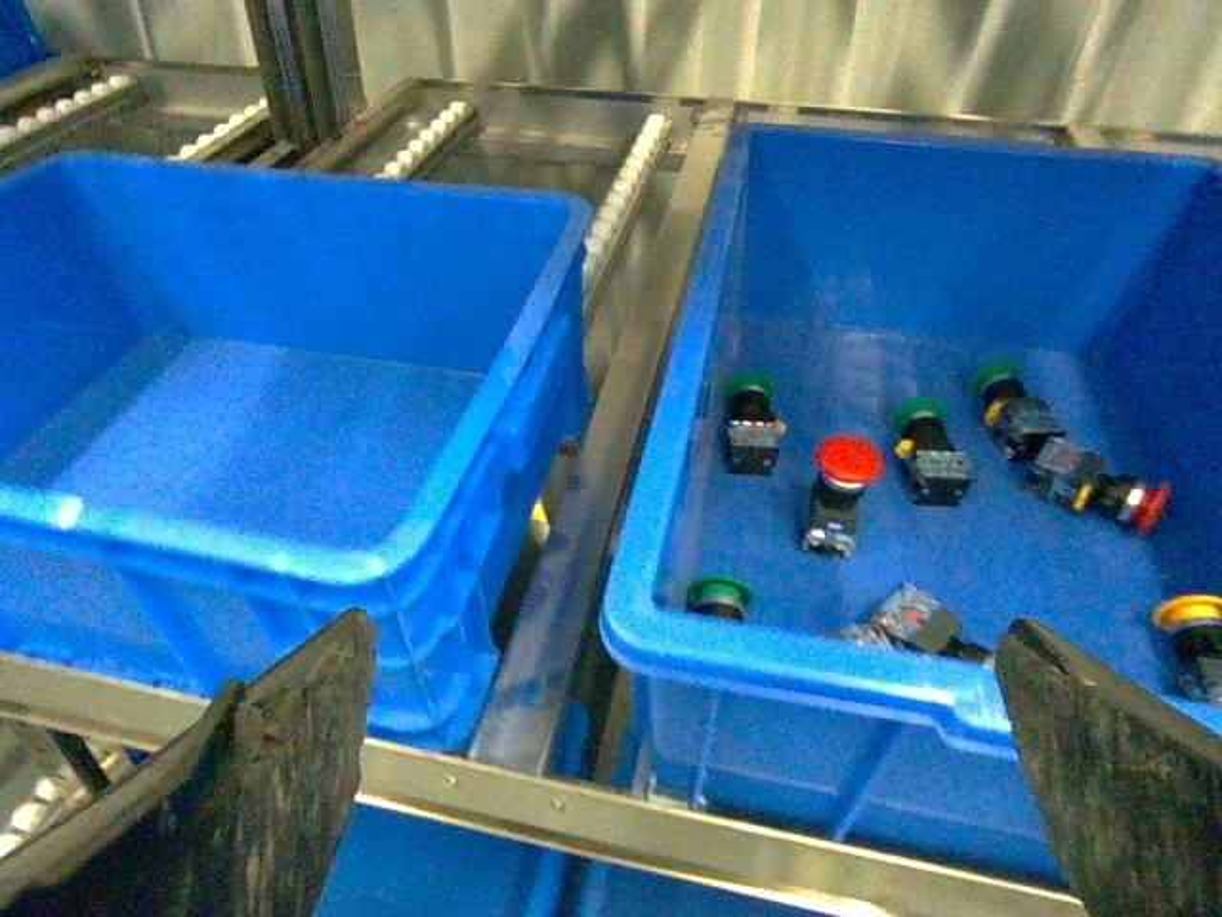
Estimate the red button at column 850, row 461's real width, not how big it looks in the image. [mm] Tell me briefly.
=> About 42 mm across.
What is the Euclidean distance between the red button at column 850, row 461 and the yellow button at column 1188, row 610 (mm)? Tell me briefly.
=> I get 200 mm.
